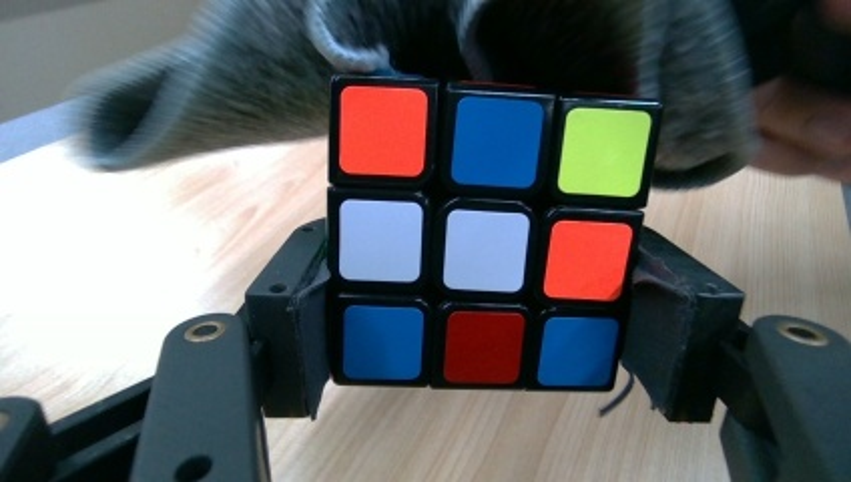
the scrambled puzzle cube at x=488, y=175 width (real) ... 0.059m
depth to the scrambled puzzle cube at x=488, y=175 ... 0.081m
